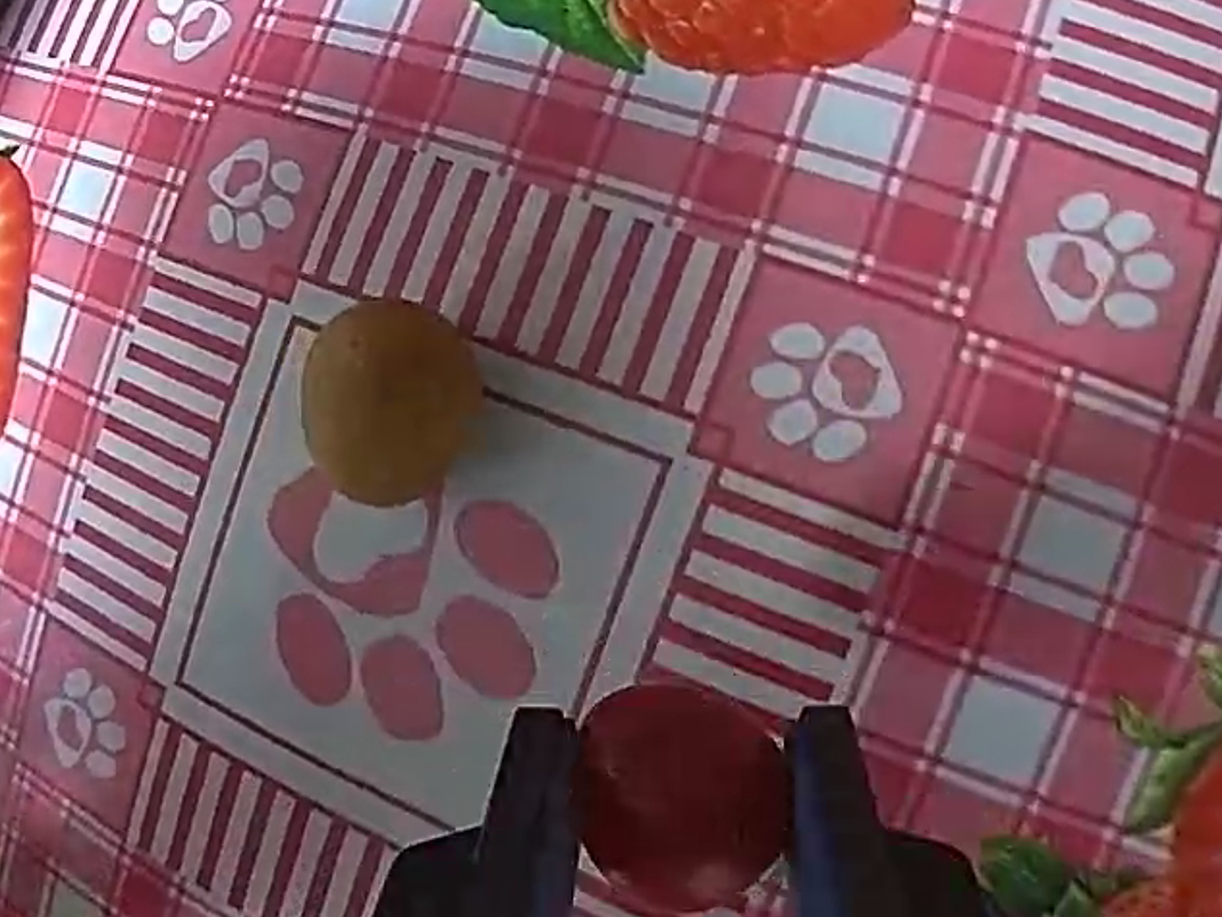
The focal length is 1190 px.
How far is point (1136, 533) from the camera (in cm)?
14.4
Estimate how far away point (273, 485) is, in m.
0.174
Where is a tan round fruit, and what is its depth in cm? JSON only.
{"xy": [396, 390], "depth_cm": 15.1}
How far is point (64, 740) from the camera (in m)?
0.181
